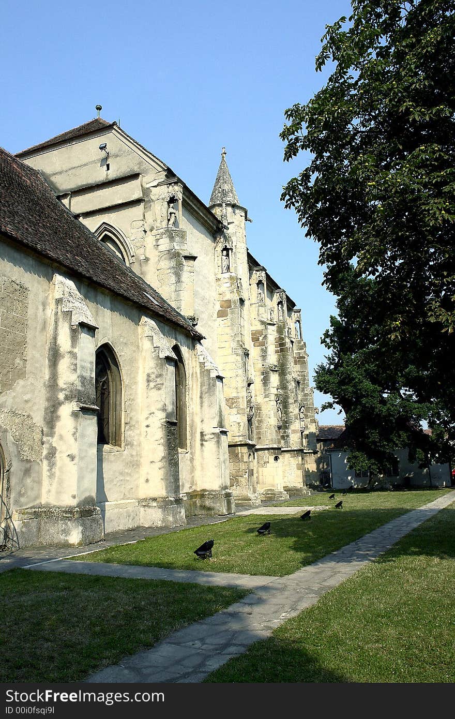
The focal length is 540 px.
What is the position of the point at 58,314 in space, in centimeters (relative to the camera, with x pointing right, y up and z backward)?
(-397, 106, -1261)

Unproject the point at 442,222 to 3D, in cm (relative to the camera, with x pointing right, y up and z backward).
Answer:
(296, 189, -740)

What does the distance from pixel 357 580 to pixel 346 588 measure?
1.65 feet

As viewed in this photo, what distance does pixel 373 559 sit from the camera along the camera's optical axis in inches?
365

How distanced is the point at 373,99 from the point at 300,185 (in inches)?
69.0

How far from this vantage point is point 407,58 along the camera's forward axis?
8078mm

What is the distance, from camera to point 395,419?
3466 centimetres

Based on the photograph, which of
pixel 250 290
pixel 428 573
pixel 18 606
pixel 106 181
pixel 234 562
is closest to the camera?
pixel 18 606

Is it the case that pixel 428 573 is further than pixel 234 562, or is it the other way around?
pixel 234 562

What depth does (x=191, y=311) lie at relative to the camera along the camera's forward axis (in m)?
19.8

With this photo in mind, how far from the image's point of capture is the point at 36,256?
12.4 m

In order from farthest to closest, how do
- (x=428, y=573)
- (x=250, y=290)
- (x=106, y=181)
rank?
(x=250, y=290)
(x=106, y=181)
(x=428, y=573)

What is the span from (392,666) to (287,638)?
1.11 metres

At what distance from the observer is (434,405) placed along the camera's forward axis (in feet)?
110

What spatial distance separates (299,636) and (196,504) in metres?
13.7

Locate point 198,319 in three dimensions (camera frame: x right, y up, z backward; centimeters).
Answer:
(-116, 162, -2177)

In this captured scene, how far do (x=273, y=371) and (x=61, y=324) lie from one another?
17.4 metres

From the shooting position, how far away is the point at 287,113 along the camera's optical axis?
9.30 m

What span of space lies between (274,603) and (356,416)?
29140 mm

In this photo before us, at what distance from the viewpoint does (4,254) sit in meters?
11.6

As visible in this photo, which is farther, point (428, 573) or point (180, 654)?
point (428, 573)

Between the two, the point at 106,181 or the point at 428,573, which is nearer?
the point at 428,573

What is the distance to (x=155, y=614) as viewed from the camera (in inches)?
239
